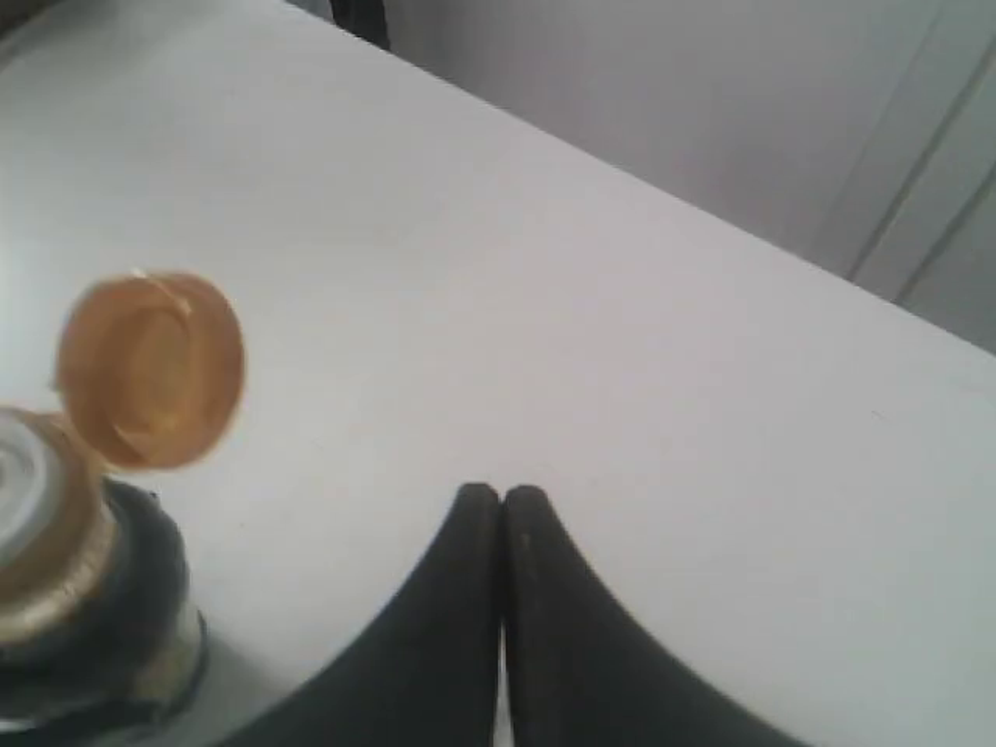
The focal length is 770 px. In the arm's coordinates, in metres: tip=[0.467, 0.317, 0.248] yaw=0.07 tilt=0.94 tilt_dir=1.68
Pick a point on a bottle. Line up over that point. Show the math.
Bottle: at (101, 629)
Spot straight below the gripper: (508, 733)
Gap right in the image ≈ -0.110 m
Gap up in the image ≈ 0.011 m
Image right, in the arm's axes = (cos(yaw), sin(yaw)) = (cos(0.07), sin(0.07)) = (0.998, 0.070)
Image up, in the arm's axes = (-sin(yaw), cos(yaw)) = (-0.070, 0.998)
Move = gap right · image right + gap up · image up = -0.110 · (0.998, 0.070) + 0.011 · (-0.070, 0.998) = (-0.111, 0.003) m
New position = tip + move = (0.467, 0.317) + (-0.111, 0.003) = (0.356, 0.320) m
Distance to move = √((-0.111)² + 0.003²) = 0.111 m
Lined up to begin with (within 0.02 m)? 0.111 ≥ 0.02, so no
